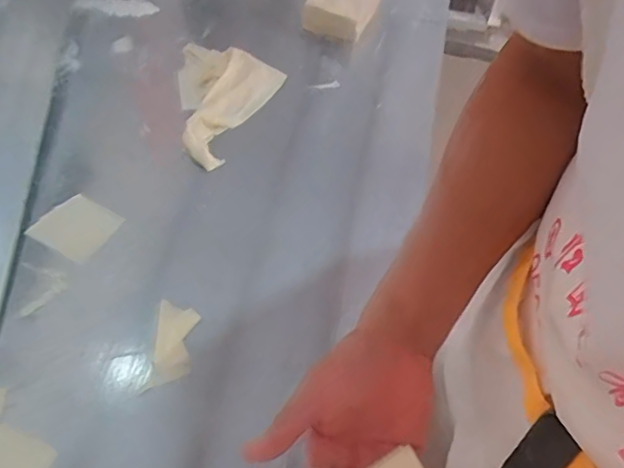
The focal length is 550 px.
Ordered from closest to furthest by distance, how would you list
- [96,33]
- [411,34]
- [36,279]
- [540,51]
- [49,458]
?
[540,51] < [49,458] < [36,279] < [96,33] < [411,34]

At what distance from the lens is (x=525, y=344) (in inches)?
15.33

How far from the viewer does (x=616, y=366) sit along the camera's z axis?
0.274m

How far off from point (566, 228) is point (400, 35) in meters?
0.681

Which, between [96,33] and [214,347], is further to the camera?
[96,33]

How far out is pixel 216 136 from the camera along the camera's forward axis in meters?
0.780

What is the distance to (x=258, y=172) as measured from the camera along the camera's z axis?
75.0 cm

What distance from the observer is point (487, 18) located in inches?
91.18

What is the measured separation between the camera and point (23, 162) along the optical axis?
87.4 centimetres

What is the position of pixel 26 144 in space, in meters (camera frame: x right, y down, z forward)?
(-0.449, -0.141, 0.873)

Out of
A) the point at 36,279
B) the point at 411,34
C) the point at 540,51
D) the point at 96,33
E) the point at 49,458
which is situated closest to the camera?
the point at 540,51

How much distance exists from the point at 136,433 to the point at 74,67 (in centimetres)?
56.8

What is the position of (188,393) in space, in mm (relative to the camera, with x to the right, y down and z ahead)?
(-126, 164, 568)

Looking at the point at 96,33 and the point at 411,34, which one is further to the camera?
the point at 411,34

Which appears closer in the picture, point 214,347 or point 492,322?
point 492,322

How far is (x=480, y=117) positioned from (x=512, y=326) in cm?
15.9

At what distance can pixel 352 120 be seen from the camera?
2.705 feet

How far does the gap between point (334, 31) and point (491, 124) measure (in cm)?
57.4

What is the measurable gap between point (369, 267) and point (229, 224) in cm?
18.2

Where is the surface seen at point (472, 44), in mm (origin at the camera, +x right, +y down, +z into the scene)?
(667, -788, 2300)

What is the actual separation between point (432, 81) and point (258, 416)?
1.983ft

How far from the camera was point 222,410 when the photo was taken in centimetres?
56.2

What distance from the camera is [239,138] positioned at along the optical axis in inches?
31.05
